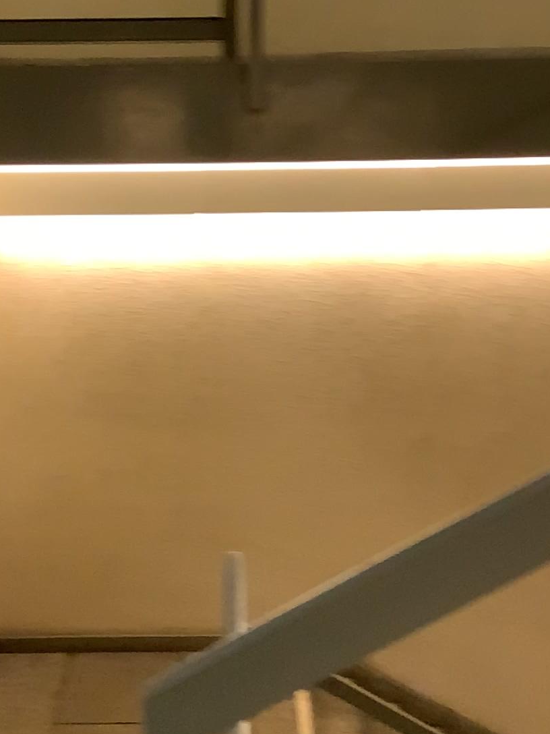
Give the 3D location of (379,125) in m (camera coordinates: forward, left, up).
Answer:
(3.92, -0.38, 0.89)

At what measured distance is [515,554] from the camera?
1134 millimetres

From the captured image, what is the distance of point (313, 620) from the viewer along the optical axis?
1.16 meters

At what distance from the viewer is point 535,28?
3.81 meters

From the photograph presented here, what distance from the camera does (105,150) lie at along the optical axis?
389 centimetres

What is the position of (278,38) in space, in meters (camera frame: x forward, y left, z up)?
(3.78, -0.01, 1.17)

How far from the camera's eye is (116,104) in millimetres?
3884

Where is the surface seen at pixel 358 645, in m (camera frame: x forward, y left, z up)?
(1.15, -0.09, -0.29)

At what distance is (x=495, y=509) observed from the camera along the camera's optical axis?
1.13 metres

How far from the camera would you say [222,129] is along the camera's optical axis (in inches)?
154

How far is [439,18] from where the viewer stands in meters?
3.79

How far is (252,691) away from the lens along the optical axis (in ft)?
3.87
